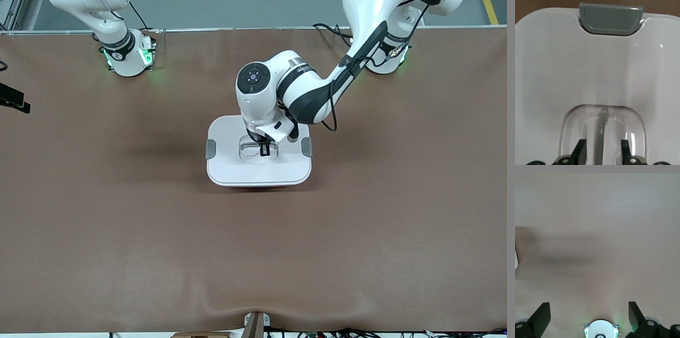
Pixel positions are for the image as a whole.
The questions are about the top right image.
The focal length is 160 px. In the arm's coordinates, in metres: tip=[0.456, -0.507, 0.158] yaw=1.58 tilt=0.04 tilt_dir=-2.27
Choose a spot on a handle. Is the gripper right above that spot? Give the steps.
Handle: pixel (600, 137)
Going straight down, the gripper lands at: (603, 151)
Offset right in the image: about -0.003 m
Offset up in the image: about 0.015 m
Image right, in the arm's axes = (cos(yaw), sin(yaw)) = (cos(1.58), sin(1.58)) = (-0.009, 1.000)
Image up, in the arm's axes = (-sin(yaw), cos(yaw)) = (-1.000, -0.009)
Move = offset right * image right + offset up * image up = -0.003 * (-0.009, 1.000) + 0.015 * (-1.000, -0.009) = (-0.015, -0.003) m
New position = tip + move = (0.456, -0.507) + (-0.015, -0.003) = (0.441, -0.510) m
Distance to move = sqrt((-0.015)^2 + (-0.003)^2) = 0.015 m
Lined up (within 0.02 m)? 0.015 < 0.02, so yes
